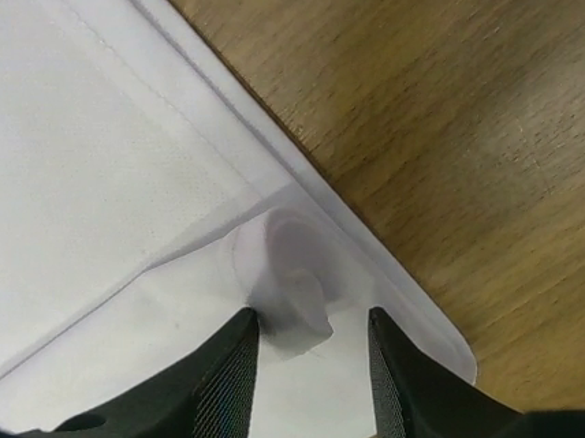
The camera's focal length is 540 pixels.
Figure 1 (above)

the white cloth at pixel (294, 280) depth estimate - 5.9 inches
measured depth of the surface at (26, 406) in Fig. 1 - 8.4 inches
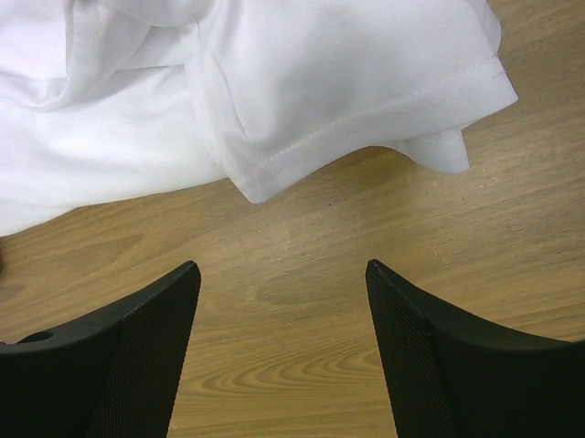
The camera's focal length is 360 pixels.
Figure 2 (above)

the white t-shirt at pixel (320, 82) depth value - 5.7 inches
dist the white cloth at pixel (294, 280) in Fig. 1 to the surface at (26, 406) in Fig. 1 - 5.3 inches
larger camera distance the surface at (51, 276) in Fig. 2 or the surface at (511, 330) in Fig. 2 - The surface at (51, 276) in Fig. 2
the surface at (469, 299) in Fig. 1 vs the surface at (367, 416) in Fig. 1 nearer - The surface at (469, 299) in Fig. 1
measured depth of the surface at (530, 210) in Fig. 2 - 7.2 inches
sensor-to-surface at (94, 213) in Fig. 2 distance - 9.7 inches
